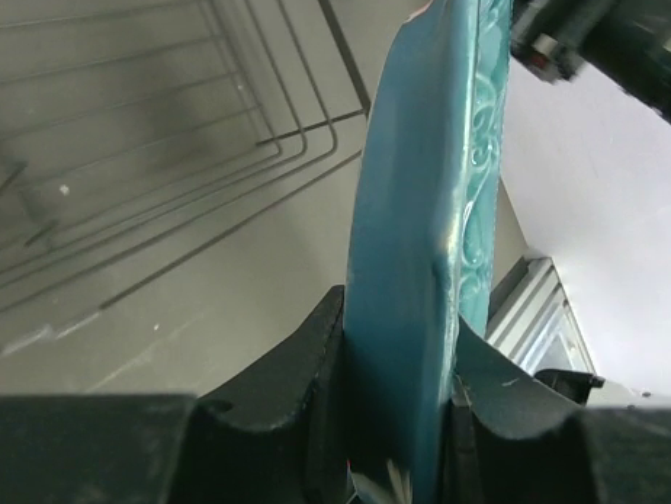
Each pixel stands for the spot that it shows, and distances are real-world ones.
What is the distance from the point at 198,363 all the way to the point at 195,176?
0.453ft

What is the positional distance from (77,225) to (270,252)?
0.151 m

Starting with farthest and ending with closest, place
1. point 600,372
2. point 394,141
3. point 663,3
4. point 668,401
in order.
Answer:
point 600,372
point 668,401
point 663,3
point 394,141

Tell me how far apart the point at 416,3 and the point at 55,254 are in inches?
20.02

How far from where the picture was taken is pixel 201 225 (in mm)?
433

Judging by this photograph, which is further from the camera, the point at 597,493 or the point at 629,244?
the point at 629,244

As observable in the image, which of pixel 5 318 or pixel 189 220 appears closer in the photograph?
pixel 5 318

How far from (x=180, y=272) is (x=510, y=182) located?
524 millimetres

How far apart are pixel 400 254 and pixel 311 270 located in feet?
1.335

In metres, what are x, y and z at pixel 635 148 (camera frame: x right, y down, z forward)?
(0.367, -0.126, 0.658)

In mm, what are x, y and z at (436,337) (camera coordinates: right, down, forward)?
(16, 13, 88)

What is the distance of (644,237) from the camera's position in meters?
0.705

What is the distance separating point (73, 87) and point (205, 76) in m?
0.104

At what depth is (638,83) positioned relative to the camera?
11.66 inches

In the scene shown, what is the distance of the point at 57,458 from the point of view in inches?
1.34

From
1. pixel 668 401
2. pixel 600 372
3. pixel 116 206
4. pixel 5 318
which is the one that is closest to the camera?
pixel 5 318

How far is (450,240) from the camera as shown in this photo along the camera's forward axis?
87mm

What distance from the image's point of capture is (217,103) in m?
0.457

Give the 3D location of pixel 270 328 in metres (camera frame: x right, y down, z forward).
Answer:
(-0.051, 0.061, 0.464)

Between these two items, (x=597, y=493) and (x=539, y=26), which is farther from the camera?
(x=539, y=26)

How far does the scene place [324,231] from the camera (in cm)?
51.8

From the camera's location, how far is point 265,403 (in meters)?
0.077

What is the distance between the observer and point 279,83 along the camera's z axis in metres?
0.504
